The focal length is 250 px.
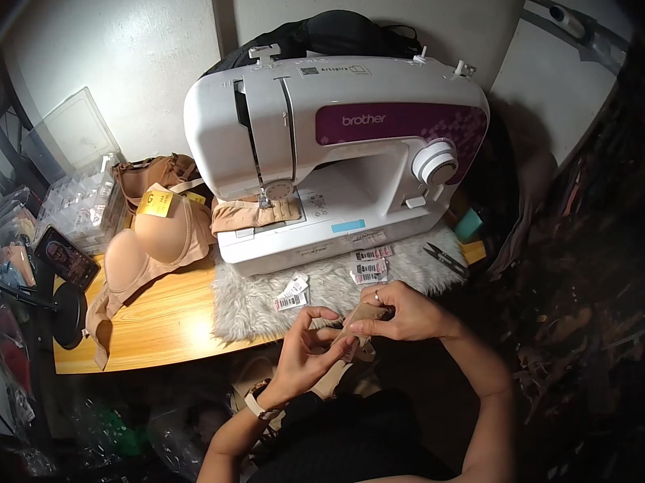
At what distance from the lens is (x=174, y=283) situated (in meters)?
0.374

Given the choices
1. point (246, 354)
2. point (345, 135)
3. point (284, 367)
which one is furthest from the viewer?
point (246, 354)

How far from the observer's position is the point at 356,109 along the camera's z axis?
0.188 m

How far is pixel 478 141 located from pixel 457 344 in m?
0.260

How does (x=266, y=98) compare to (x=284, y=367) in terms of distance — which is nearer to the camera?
(x=266, y=98)

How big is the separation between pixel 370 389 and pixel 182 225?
0.522m

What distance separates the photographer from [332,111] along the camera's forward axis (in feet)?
0.604

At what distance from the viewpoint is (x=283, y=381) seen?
258mm

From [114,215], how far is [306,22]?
48.6 cm

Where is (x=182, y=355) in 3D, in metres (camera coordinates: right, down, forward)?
(-0.225, 0.184, 0.321)

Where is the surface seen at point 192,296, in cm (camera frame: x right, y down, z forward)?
(-22.1, 9.3, 37.2)

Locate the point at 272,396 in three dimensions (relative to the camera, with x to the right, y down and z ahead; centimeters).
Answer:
(-6.2, 19.2, 25.9)

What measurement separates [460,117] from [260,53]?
0.219 m

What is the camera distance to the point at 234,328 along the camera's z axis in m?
0.343

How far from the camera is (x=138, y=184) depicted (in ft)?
1.285

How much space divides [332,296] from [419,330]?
16.4 centimetres

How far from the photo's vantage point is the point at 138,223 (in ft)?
0.980

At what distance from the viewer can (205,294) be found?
0.377 meters

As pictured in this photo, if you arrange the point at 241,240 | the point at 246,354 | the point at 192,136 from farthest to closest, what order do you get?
the point at 246,354
the point at 241,240
the point at 192,136

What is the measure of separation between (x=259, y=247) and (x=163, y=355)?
25.4 cm

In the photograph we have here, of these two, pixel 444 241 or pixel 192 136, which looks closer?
pixel 192 136

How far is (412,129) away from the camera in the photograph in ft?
0.722
